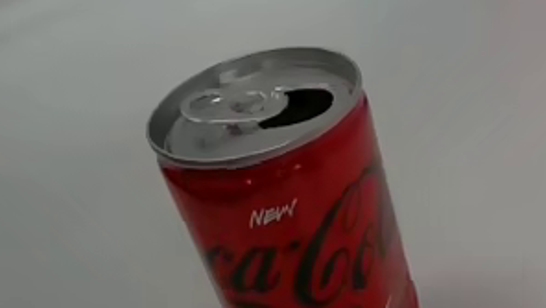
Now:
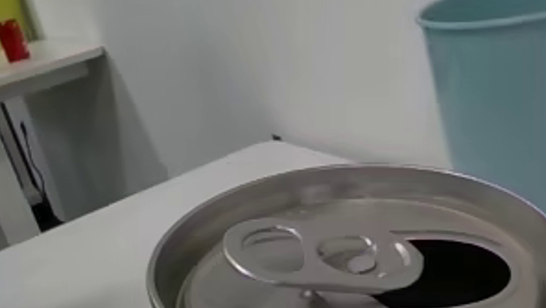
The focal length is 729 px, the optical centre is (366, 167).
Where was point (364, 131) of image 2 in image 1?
out of view
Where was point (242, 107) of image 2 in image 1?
out of view
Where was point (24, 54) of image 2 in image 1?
out of view
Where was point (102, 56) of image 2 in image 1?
out of view
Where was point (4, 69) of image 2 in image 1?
out of view
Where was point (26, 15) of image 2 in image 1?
out of view
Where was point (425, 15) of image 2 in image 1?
out of view
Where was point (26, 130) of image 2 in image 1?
out of view
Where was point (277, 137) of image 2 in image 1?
out of view
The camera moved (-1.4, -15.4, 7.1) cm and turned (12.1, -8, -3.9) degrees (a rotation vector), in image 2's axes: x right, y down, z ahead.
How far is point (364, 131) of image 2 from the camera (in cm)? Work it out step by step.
Match in image 1: out of view, so can't triangulate
Depth by eye ≈ 87.4 cm
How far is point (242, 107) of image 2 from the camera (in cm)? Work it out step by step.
Match in image 1: out of view, so can't triangulate
Depth by eye ≈ 112.8 cm
